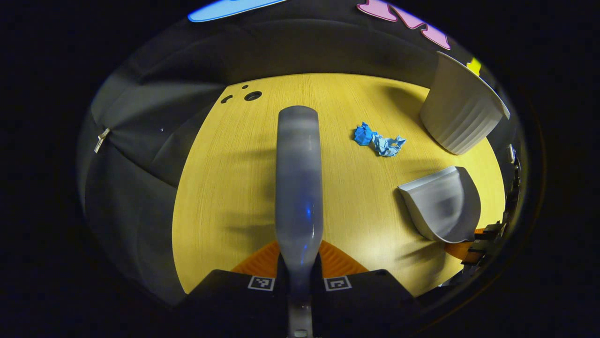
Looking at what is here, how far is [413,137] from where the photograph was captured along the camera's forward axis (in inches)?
10.58

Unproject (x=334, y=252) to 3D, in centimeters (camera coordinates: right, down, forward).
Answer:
(2.9, 7.5, 10.4)

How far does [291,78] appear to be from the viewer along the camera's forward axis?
0.412 m

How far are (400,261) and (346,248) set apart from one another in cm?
10.6

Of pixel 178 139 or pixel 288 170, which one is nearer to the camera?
pixel 288 170

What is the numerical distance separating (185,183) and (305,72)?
517 mm

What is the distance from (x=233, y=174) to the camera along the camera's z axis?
0.257 m

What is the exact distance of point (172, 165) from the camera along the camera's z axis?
43.4cm

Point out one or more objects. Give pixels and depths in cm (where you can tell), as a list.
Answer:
- grey small broom [298,188]: 10.5 cm
- crumpled blue wad [379,140]: 24.0 cm
- white ribbed garbage bin [461,112]
- yellow wooden table [235,188]: 24.4 cm
- dustpan [442,203]

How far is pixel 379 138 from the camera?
24.1cm

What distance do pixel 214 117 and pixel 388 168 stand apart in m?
0.448

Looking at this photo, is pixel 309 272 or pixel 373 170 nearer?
pixel 309 272

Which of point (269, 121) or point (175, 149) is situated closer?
point (269, 121)

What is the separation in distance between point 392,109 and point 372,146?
0.180m

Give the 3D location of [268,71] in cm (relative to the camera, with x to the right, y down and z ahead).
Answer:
(-10.3, -37.5, 38.3)

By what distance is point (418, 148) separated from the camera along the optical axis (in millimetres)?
254

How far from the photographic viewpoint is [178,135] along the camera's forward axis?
0.422 meters

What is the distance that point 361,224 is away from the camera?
0.201 m
